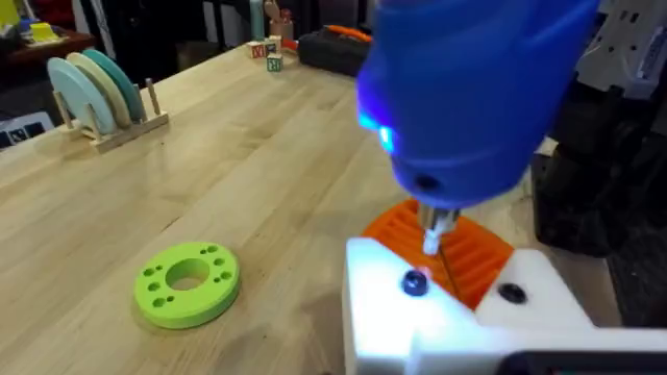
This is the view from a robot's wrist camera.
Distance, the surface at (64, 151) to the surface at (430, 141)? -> 611 mm
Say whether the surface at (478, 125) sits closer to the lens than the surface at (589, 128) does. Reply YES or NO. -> YES
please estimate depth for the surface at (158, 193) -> 469 mm
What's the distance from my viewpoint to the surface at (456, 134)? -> 80 mm
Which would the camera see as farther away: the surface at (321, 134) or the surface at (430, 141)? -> the surface at (321, 134)
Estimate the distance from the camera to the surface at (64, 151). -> 541 mm
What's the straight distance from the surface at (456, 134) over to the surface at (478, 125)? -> 5 mm
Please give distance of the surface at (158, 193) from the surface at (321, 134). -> 260 mm
